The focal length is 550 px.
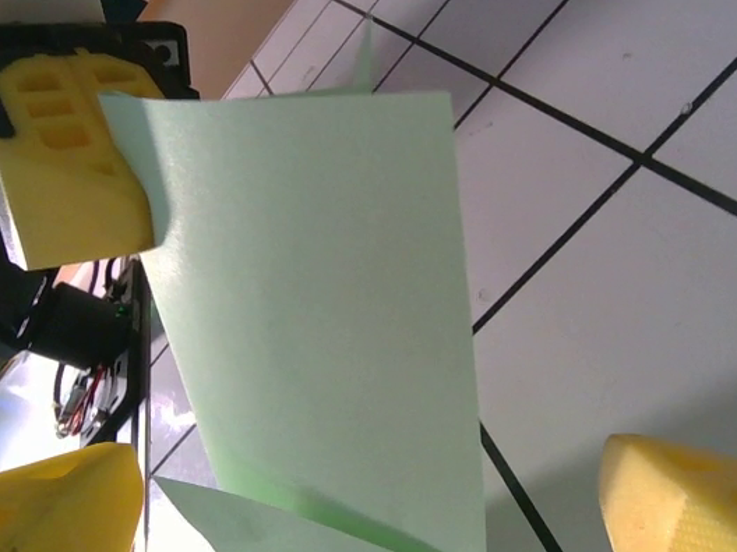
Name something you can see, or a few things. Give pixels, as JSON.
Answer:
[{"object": "pale green sheet", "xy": [327, 315]}]

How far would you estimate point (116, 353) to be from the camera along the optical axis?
449mm

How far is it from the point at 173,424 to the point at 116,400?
3.59 inches

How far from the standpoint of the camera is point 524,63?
253 mm

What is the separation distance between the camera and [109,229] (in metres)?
0.126

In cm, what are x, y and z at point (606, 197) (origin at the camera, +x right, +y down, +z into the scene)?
(8.1, -2.7, 18.8)

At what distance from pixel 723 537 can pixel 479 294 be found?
0.486 feet

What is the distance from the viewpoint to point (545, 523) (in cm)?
15.5

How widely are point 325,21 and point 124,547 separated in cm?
47.5

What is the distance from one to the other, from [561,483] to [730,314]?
0.064 metres

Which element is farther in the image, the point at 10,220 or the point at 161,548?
the point at 161,548

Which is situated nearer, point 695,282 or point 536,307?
point 695,282

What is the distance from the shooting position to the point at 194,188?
0.341 ft

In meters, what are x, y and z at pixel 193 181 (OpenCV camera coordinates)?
(-0.033, -0.018, 0.103)

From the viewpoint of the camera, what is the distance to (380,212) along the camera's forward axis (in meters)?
0.080

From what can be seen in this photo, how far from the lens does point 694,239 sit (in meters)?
0.160

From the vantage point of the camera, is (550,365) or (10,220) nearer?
(10,220)

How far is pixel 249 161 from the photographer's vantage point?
3.49 inches
